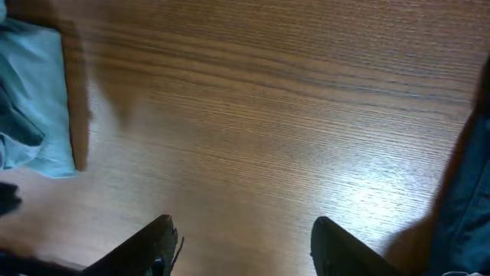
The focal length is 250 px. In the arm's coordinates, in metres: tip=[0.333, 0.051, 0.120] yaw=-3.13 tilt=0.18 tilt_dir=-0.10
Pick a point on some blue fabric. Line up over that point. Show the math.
Blue fabric: at (34, 131)
Spot straight below the gripper: (270, 118)
Error right in the picture ≈ -0.222 m
Error up in the picture ≈ -0.018 m
Picture right, in the arm's axes = (cos(yaw), sin(yaw)) = (cos(-3.13), sin(-3.13)) = (-1.000, -0.012)
Picture up, in the arm's axes = (-sin(yaw), cos(yaw)) = (0.012, -1.000)
Move = error right · picture right + error up · picture up = -0.222 · (-1.000, -0.012) + (-0.018) · (0.012, -1.000) = (0.222, 0.021) m
Goal = tip + move = (0.333, 0.051) + (0.222, 0.021) = (0.555, 0.072) m
Length of the move = √(0.222² + 0.021²) = 0.223 m
Lined up before moving (within 0.02 m)? 0.223 ≥ 0.02, so no
